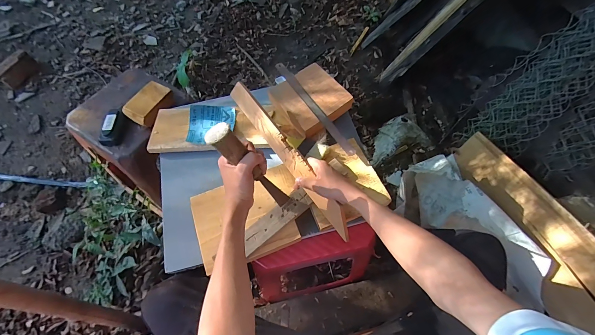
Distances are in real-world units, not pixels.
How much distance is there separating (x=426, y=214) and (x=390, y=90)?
0.680 m

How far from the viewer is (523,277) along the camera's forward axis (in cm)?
73.5

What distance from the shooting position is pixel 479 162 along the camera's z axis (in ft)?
3.045

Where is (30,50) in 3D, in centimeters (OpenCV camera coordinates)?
(-140.0, -61.2, 145.4)

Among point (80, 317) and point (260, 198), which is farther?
point (80, 317)

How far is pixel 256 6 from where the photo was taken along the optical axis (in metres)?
1.591

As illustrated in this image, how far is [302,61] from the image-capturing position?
4.612 ft

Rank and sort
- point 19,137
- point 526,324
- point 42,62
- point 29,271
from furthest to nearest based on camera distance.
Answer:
point 42,62 → point 19,137 → point 29,271 → point 526,324

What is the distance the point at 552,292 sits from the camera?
26.96 inches

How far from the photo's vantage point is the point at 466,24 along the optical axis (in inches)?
59.04

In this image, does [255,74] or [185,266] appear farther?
[255,74]

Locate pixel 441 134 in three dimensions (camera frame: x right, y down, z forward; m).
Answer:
(0.625, -0.143, 1.204)

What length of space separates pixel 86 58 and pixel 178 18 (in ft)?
1.711

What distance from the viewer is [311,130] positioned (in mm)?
612

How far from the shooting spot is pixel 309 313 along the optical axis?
759 mm

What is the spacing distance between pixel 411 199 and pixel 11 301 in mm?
1058

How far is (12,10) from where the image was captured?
1.634 m

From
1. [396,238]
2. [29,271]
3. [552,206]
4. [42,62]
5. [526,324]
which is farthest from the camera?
[42,62]

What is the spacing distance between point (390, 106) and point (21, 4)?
222.1 centimetres

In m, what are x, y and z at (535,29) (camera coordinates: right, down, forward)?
(1.082, -0.630, 1.263)

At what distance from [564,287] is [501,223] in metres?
0.188

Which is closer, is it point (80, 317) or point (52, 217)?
point (80, 317)

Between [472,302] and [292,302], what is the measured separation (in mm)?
597
